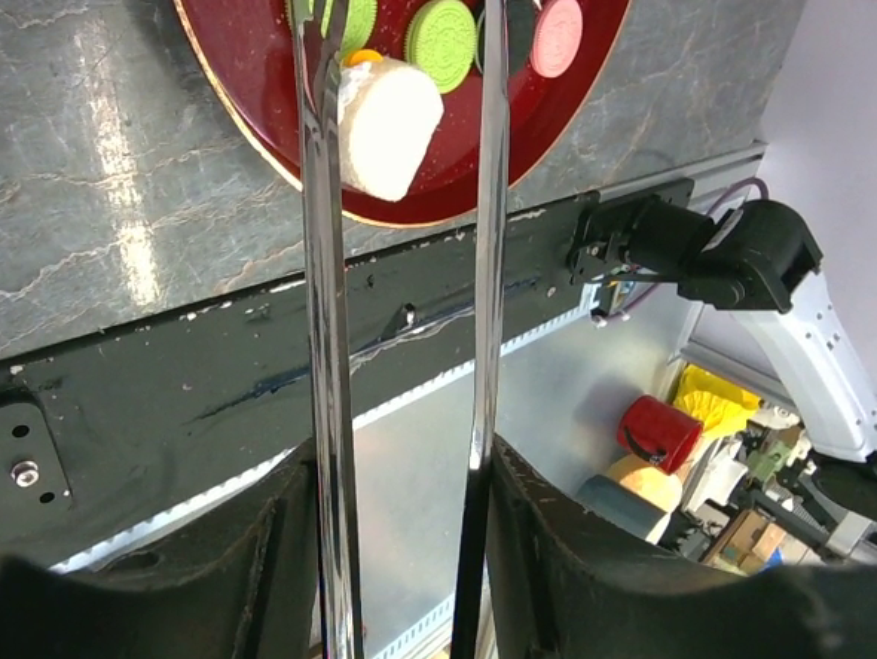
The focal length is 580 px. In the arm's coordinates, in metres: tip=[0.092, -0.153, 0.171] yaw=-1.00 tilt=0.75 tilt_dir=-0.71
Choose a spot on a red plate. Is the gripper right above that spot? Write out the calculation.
Red plate: at (241, 37)
Going straight down, the gripper lands at: (143, 225)
Error right in the picture ~ 0.057 m
Error up in the picture ~ 0.065 m
Picture right, in the arm's axes = (cos(yaw), sin(yaw)) = (cos(-1.00), sin(-1.00)) = (0.540, -0.841)
Picture up, in the arm's axes = (-sin(yaw), cos(yaw)) = (0.841, 0.540)
Move = error right * picture right + error up * picture up = 0.057 * (0.540, -0.841) + 0.065 * (0.841, 0.540) = (0.085, -0.013) m
New position = tip + move = (0.092, -0.153) + (0.085, -0.013) = (0.177, -0.166) m
Distance to move = sqrt(0.085**2 + (-0.013)**2) = 0.086 m
Lined up (within 0.02 m)? 0.086 >= 0.02, so no
